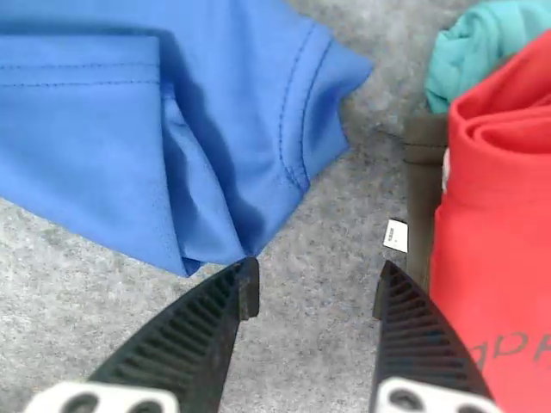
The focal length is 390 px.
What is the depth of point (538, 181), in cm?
8.9
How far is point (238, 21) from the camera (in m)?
0.149
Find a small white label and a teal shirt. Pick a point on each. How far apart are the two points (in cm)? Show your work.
Small white label: pixel (397, 234), depth: about 18.5 cm
Teal shirt: pixel (482, 42), depth: about 13.6 cm
Offset across the image: about 7.2 cm
Depth offset = 18.5 - 13.6 = 4.9 cm
Straight-line distance = sqrt(offset across the image^2 + depth offset^2) = sqrt(7.2^2 + 4.9^2) = 8.7 cm
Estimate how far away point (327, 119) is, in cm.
16.1
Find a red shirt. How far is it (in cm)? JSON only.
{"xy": [494, 224], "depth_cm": 10.6}
